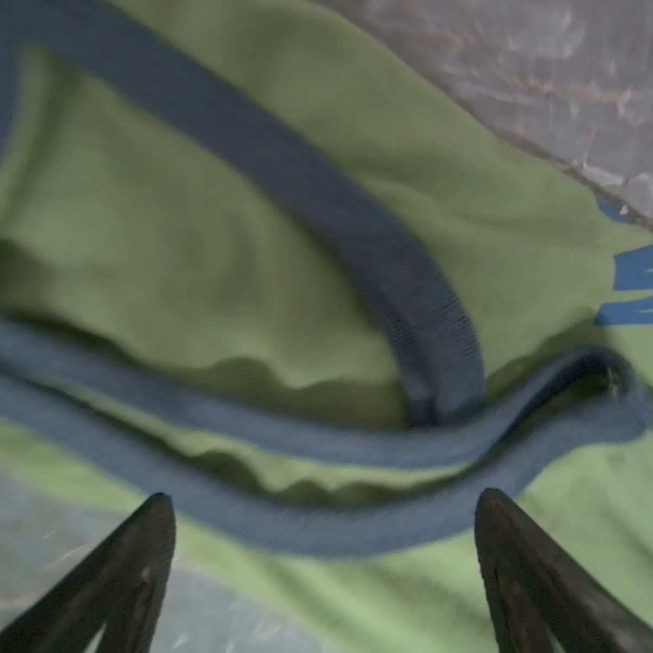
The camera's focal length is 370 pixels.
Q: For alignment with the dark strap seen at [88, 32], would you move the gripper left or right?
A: left
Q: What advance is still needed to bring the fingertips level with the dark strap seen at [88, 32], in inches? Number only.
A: 2.9
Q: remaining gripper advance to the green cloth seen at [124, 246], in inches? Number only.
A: 2.3
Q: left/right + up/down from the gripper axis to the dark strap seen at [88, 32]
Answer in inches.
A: left: 2.8 / up: 4.3
